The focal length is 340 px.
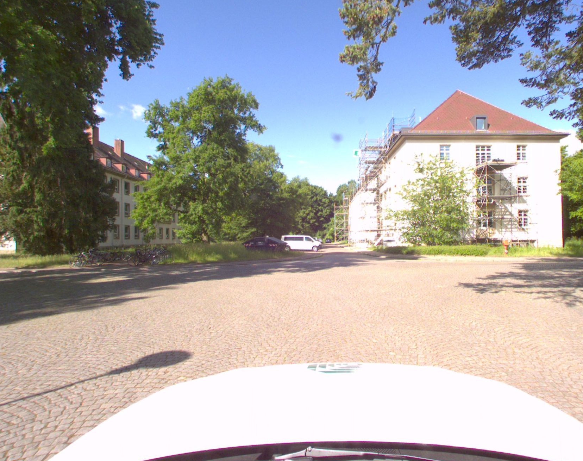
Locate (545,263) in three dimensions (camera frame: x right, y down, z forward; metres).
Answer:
(13.71, 1.75, 16.84)

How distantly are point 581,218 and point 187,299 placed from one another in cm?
4995

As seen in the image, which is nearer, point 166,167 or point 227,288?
point 227,288

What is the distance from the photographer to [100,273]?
61.0ft

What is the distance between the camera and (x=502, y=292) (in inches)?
346

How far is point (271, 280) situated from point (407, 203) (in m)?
21.7

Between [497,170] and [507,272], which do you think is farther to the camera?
[497,170]

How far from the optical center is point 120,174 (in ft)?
185

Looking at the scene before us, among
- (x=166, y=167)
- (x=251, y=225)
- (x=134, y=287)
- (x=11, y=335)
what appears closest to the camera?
(x=11, y=335)

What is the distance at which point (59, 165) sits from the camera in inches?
1093

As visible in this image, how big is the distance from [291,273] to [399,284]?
582 cm

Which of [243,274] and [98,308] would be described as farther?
[243,274]

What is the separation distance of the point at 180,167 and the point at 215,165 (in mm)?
4070

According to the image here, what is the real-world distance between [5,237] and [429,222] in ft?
117

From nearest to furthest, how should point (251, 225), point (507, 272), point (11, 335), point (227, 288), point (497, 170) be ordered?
1. point (11, 335)
2. point (227, 288)
3. point (507, 272)
4. point (497, 170)
5. point (251, 225)

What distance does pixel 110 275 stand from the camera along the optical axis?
17318mm

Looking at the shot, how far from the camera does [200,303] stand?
28.4 ft

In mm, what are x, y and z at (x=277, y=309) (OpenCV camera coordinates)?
(-238, 1711, 7588)

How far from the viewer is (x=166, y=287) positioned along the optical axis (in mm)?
12315

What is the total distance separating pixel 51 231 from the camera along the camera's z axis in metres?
32.0

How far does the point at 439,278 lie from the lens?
40.0 ft

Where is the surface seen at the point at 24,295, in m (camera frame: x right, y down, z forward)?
(-8.22, 2.00, 11.73)

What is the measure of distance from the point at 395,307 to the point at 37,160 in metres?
35.4
